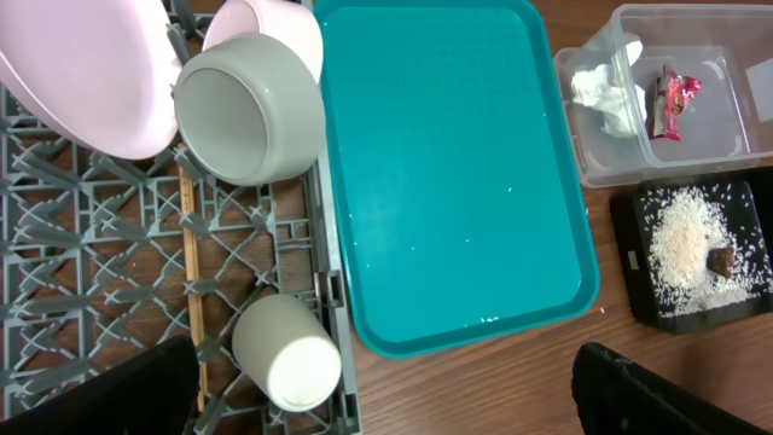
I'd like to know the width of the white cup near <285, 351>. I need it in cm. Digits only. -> 6.3
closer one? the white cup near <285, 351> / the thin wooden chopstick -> white cup
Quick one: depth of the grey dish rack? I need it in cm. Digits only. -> 34.5
